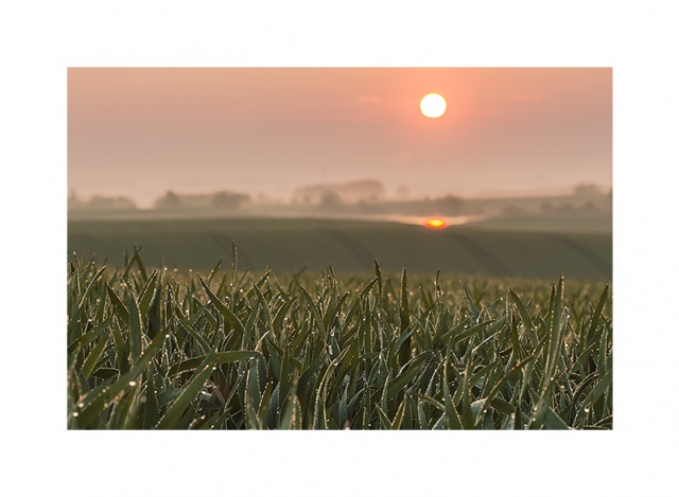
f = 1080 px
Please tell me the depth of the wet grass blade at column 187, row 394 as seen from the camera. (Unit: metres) 1.6 metres
